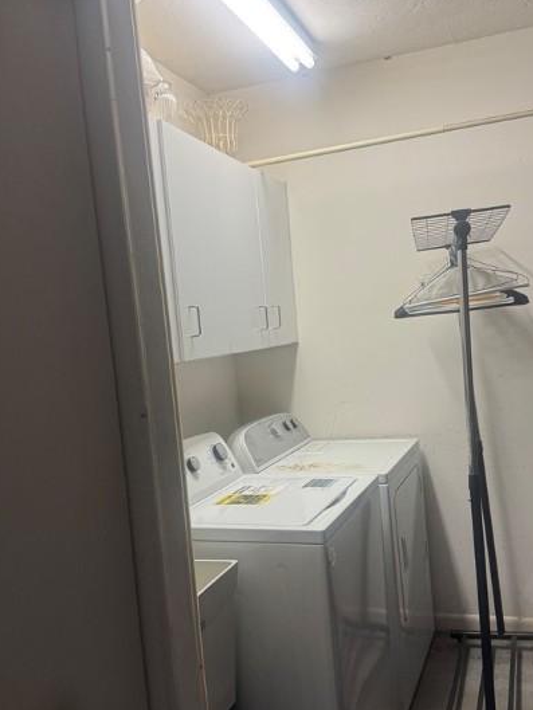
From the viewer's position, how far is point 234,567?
1.74 m

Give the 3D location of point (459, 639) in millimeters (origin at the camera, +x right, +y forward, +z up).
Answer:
(882, 2890, -1300)

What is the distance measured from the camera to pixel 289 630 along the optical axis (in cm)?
175

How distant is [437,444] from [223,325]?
1289 mm

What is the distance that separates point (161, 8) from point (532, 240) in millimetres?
1788

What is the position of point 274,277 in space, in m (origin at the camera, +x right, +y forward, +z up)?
(0.04, 2.92, 0.35)

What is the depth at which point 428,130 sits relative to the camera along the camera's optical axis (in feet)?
8.23

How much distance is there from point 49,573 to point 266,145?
2.72 meters

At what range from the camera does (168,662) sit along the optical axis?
1013 millimetres

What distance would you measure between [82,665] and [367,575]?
4.30 feet

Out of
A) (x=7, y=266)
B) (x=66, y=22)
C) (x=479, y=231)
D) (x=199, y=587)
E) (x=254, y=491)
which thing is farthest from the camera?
(x=479, y=231)

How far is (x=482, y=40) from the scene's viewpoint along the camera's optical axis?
2.89m

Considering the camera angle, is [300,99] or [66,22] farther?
[300,99]

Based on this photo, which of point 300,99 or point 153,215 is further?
point 300,99

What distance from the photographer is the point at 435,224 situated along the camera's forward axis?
2733 mm

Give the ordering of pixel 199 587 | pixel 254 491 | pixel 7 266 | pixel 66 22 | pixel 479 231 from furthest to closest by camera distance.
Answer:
pixel 479 231, pixel 254 491, pixel 199 587, pixel 66 22, pixel 7 266

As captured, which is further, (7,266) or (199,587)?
(199,587)

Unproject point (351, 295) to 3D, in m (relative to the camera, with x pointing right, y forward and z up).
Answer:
(0.41, 3.11, 0.28)

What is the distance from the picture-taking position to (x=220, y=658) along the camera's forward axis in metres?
1.68

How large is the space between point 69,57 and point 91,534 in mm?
704

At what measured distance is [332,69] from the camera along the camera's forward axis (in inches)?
121

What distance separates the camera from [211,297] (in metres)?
2.28

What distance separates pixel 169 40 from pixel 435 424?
2009 millimetres
